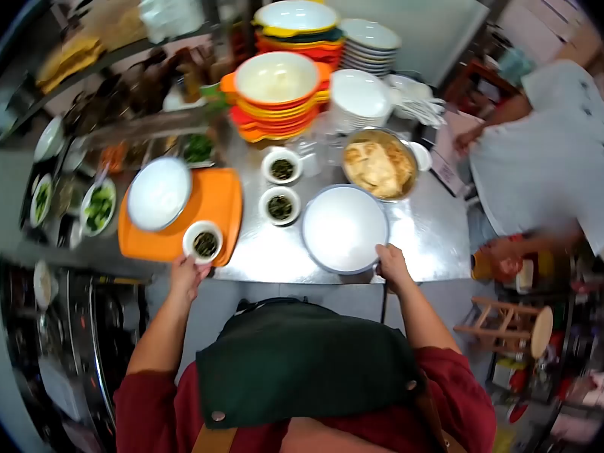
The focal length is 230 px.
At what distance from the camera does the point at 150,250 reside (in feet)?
1.898

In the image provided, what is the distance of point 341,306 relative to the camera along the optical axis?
1255 millimetres

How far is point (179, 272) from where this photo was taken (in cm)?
43.6

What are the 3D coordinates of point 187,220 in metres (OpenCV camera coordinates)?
(-0.313, -0.017, 0.579)

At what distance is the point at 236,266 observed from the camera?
1.892 meters

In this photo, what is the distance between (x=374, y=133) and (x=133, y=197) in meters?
0.697

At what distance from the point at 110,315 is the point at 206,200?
91.9 centimetres

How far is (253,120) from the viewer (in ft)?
1.600

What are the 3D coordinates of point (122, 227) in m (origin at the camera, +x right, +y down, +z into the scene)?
(-0.521, 0.000, 0.525)

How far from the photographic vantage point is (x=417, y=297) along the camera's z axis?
39.9 centimetres

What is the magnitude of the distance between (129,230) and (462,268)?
99.3cm

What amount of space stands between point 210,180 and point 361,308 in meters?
1.110

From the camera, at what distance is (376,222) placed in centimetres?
50.0

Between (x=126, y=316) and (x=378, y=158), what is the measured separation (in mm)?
1323

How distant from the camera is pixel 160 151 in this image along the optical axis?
0.589 metres

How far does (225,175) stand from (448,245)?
673mm

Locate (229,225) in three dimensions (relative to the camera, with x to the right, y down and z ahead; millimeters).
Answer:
(-179, -2, 552)

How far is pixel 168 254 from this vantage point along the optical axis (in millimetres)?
590
